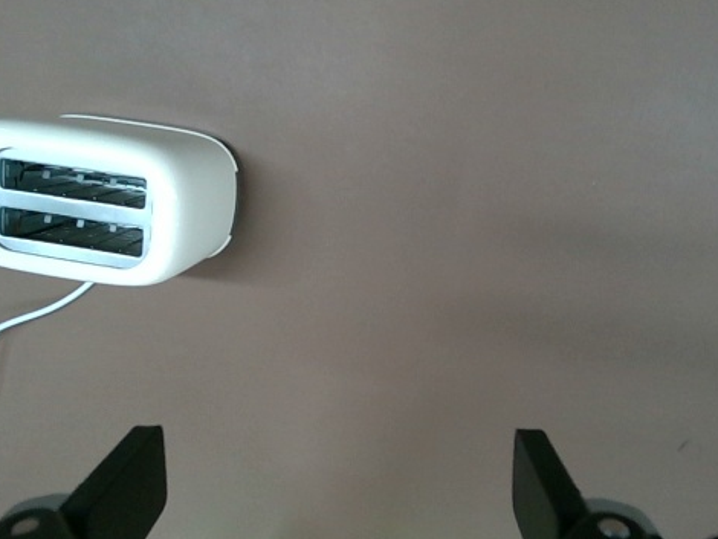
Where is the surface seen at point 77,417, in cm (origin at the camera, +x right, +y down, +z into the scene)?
(-33.9, 17.8, 72.9)

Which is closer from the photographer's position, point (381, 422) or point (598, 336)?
point (598, 336)

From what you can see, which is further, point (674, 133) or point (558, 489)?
point (674, 133)

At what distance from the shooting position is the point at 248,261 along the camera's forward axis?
2.165 feet

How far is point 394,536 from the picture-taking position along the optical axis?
72.3 centimetres

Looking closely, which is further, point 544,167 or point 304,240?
point 304,240

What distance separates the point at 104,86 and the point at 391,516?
1.929 ft

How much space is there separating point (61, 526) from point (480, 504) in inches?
26.15

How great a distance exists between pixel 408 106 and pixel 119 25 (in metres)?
0.315

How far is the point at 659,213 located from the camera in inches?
23.68

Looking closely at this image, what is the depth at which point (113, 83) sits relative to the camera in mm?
628

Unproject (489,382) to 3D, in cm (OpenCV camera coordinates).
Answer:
(14.6, 12.6, 66.4)

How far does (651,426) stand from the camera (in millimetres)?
657

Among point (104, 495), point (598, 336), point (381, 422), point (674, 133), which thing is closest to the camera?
point (104, 495)

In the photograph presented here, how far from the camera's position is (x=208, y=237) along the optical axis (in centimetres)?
57.2

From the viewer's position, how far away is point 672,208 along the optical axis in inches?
23.59

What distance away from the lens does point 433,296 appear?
2.124 ft

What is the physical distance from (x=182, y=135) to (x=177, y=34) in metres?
0.109

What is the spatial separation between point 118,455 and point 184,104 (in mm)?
552

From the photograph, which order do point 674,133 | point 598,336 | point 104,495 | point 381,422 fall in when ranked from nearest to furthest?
point 104,495, point 674,133, point 598,336, point 381,422

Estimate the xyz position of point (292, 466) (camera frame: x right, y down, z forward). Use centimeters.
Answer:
(-7.8, 23.3, 71.4)

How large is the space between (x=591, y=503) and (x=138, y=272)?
559 mm

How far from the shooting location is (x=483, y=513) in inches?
27.70
